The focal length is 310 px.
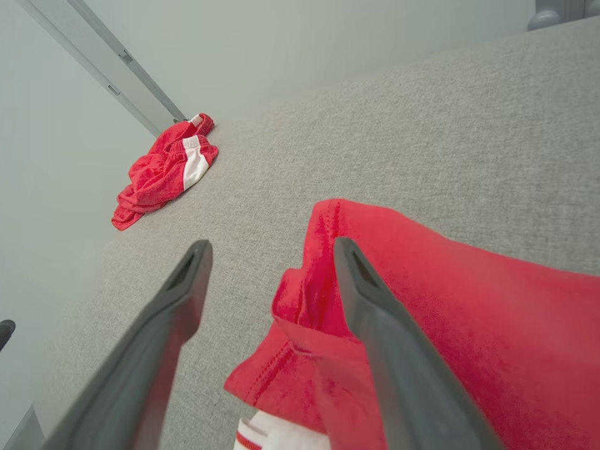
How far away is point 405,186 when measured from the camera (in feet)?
0.683

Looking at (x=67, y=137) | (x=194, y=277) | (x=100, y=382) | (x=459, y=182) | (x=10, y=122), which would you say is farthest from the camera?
(x=67, y=137)

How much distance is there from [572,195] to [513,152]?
4.1 cm

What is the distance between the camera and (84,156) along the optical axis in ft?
2.715

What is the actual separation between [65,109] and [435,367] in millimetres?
1053

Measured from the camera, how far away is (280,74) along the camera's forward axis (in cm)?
74.7

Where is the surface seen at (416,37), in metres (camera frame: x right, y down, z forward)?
(0.204, -0.329, 0.560)

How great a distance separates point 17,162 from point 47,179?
0.076 metres

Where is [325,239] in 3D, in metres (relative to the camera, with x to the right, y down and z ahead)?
(0.013, 0.007, 0.153)

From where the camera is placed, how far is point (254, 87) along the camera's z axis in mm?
818

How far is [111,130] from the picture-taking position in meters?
0.894

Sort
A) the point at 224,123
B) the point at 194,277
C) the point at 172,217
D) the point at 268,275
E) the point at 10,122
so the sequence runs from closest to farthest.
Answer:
1. the point at 194,277
2. the point at 268,275
3. the point at 172,217
4. the point at 224,123
5. the point at 10,122

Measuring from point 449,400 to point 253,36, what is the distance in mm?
788

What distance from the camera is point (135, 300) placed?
0.966ft

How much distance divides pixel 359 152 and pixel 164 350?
0.216 m

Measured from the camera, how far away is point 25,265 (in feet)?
2.314

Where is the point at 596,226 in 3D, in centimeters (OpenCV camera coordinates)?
(12.8, 0.1, 14.4)

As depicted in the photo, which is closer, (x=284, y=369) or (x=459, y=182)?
(x=284, y=369)

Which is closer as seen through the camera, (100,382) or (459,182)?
(100,382)

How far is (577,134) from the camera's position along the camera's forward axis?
0.174m

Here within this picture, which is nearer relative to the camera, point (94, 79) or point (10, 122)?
point (10, 122)

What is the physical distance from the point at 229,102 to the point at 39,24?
0.550m

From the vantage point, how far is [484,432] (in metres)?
0.054
